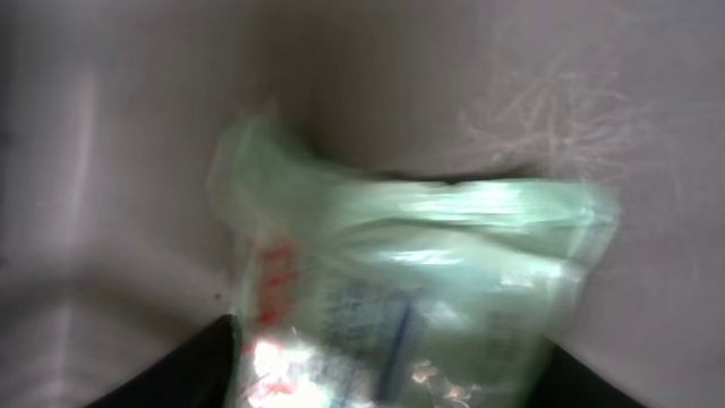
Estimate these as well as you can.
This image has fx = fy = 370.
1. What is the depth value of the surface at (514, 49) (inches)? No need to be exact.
approximately 3 inches
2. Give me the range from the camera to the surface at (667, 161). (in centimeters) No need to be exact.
approximately 8 centimeters
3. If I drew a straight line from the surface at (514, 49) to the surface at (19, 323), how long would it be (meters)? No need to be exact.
approximately 0.18 meters
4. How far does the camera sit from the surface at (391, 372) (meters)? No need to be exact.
approximately 0.09 meters
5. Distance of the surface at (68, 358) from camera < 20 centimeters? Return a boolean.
true
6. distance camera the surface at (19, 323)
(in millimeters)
approximately 127 millimeters
